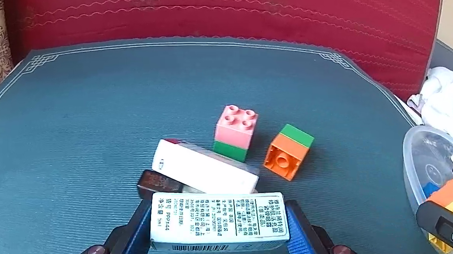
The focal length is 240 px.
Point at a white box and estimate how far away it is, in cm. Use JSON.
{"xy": [186, 222], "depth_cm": 9.9}
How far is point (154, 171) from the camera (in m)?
0.188
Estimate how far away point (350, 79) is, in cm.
42.5
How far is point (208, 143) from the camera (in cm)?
24.4
